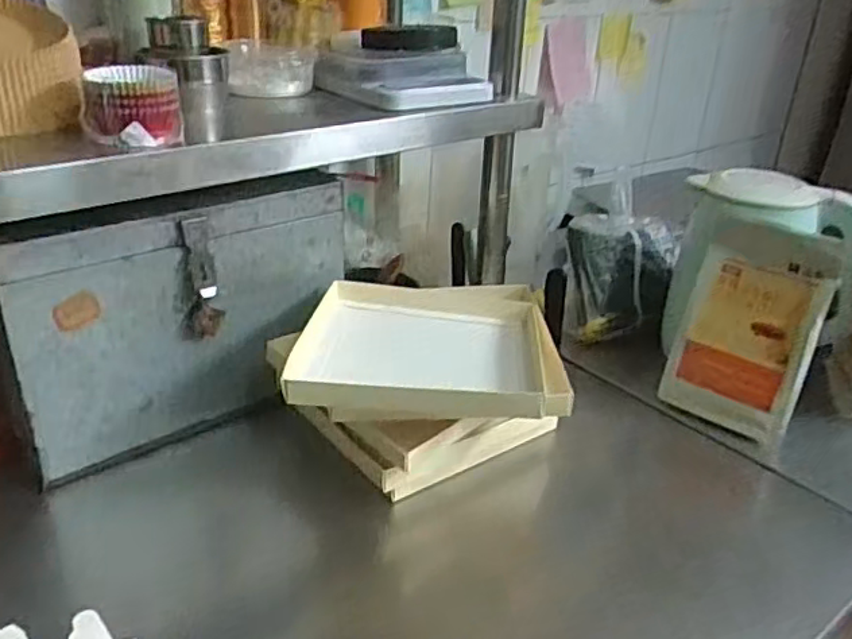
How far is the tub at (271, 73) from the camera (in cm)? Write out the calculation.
Opposite edges: (228, 66), (314, 74)
Actual size ≈ 10.1 cm
Size in the image = √((314 - 228)² + (74 - 66)²) = 86 px
Focal length ≈ 760 px
Distance = focal length × actual size / size in the image = 760 × 10.1 / 86 = 89.3 cm
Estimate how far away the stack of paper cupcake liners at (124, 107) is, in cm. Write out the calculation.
Opposite edges: (81, 105), (180, 105)
Actual size ≈ 8.5 cm
Size in the image = 180 - 81 = 99 px
Distance = focal length × actual size / size in the image = 760 × 8.5 / 99 = 65.3 cm
